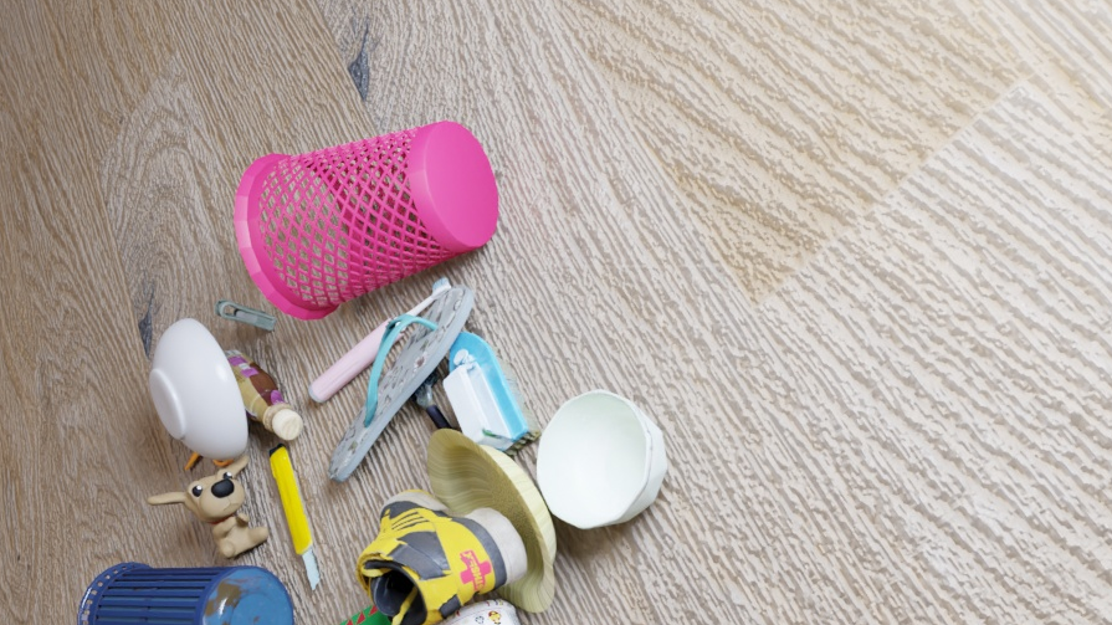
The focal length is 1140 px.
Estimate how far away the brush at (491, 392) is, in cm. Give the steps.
Edges: (456, 337), (516, 451)
True size parallel to the image plane ≈ 12.2 cm
Apparent size = √((516 − 456)² + (451 − 337)²) = 129 px
Depth = focal length × true size / apparent size = 1140 × 12.2 / 129 = 107.8 cm
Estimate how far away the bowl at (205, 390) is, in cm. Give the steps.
Edges: (175, 321), (231, 461)
True size parallel to the image plane ≈ 17.8 cm
Apparent size = √((231 − 175)² + (461 − 321)²) = 151 px
Depth = focal length × true size / apparent size = 1140 × 17.8 / 151 = 134.4 cm
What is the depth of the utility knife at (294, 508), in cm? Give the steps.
Edges: (275, 446), (316, 587)
True size parallel to the image plane ≈ 16.6 cm
Apparent size = √((316 − 275)² + (587 − 446)²) = 147 px
Depth = focal length × true size / apparent size = 1140 × 16.6 / 147 = 128.7 cm
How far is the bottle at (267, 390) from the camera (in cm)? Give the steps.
Edges: (228, 350), (291, 440)
True size parallel to the image plane ≈ 13.0 cm
Apparent size = √((291 − 228)² + (440 − 350)²) = 110 px
Depth = focal length × true size / apparent size = 1140 × 13.0 / 110 = 134.7 cm
